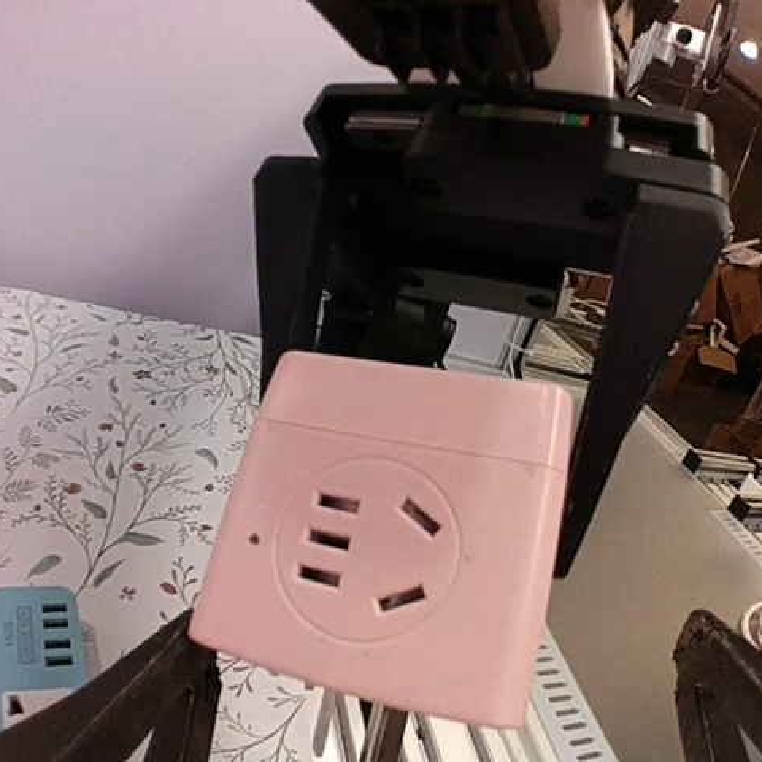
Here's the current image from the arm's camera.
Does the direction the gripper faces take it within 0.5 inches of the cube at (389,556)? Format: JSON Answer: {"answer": false}
